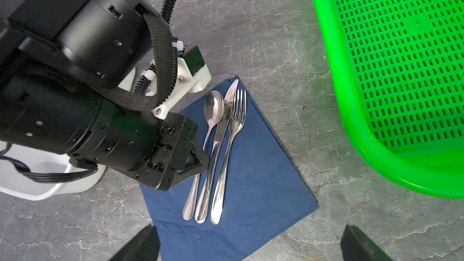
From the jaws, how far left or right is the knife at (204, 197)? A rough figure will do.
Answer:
2 in to the left
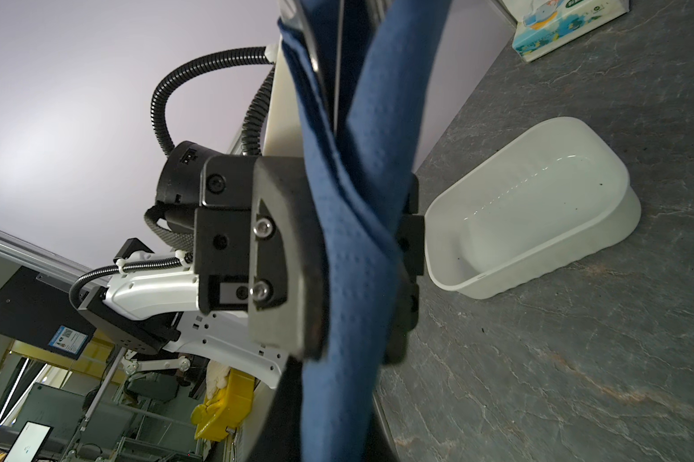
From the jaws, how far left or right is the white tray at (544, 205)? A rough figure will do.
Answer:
12 in to the right
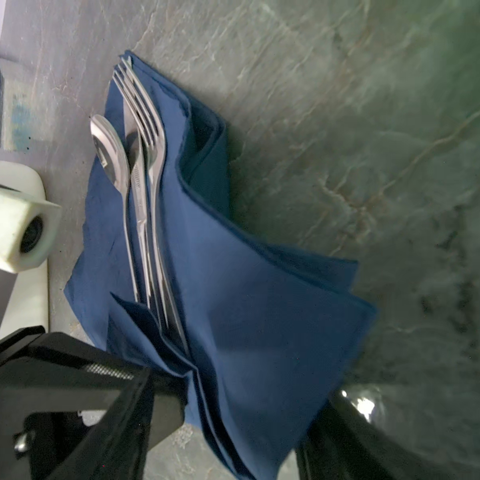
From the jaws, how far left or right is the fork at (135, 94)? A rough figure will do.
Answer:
2 in to the left
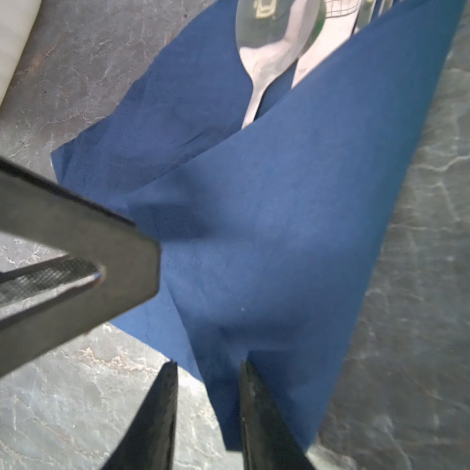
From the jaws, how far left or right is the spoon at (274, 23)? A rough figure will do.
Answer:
1 in to the right
